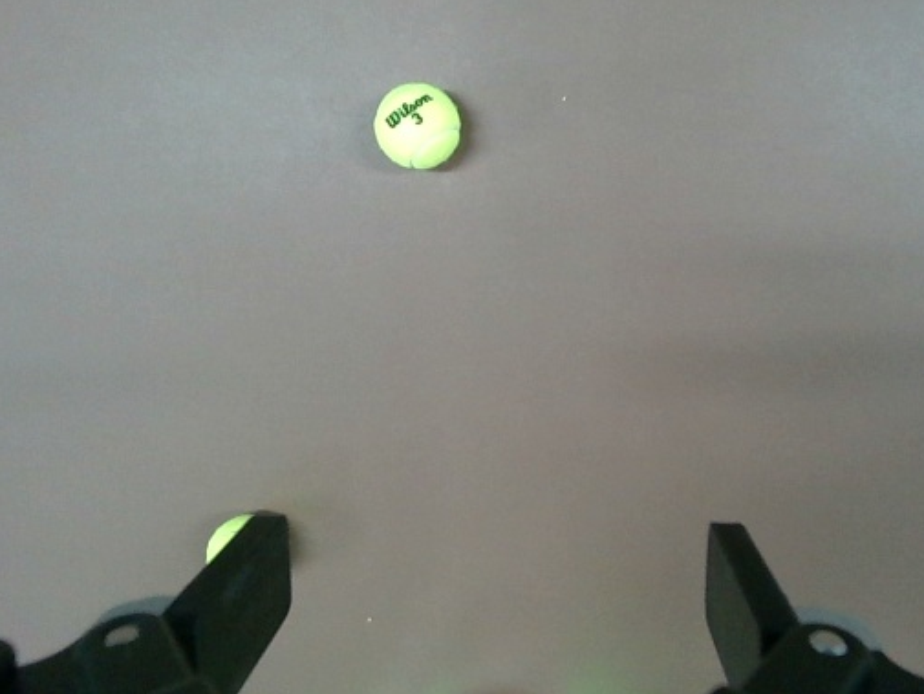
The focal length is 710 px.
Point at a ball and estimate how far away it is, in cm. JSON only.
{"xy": [418, 119], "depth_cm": 54.4}
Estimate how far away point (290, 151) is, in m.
0.613
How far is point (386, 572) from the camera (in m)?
0.680
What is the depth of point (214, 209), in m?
0.623
